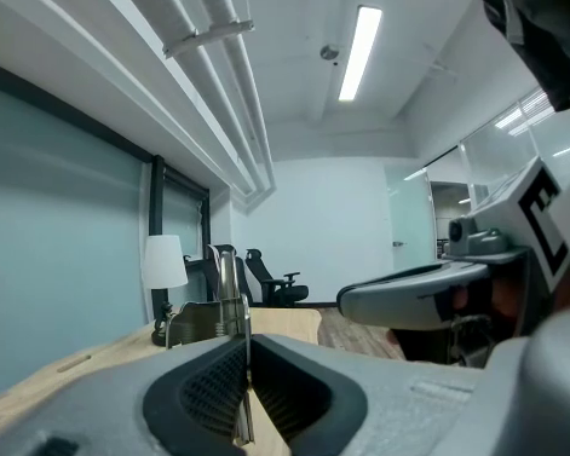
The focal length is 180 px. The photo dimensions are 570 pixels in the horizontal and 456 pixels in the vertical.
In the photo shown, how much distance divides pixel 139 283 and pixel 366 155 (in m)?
3.667

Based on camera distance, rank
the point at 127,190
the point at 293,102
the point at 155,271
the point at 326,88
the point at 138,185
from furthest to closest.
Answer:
the point at 293,102
the point at 326,88
the point at 138,185
the point at 127,190
the point at 155,271

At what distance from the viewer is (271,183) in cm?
283.2

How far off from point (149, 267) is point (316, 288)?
2.753 meters

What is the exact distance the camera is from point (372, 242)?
297.4 cm

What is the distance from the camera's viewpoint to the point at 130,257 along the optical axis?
0.925 metres

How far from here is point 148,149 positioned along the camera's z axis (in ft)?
3.421

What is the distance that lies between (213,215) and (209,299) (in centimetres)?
103.5

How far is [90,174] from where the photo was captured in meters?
0.642

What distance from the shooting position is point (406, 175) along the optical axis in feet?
10.146

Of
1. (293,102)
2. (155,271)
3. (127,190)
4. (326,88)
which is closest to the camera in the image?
(155,271)

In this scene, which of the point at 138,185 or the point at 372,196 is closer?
the point at 138,185

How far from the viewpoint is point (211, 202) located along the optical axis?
6.865ft

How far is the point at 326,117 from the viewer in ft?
10.667

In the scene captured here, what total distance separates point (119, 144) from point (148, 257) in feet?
3.027

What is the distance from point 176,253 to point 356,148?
345.4 centimetres

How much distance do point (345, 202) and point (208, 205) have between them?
2151 mm

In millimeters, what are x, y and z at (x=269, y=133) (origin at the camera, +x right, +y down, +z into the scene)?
(-245, -1755, 3244)

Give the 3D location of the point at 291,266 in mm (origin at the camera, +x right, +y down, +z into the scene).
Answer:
(108, 626, 2954)

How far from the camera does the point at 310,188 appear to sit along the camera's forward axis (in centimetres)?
309.7

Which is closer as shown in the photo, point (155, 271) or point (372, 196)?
point (155, 271)

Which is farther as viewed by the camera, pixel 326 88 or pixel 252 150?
pixel 252 150

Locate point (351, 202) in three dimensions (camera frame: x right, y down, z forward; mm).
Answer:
(1107, -426, 3055)
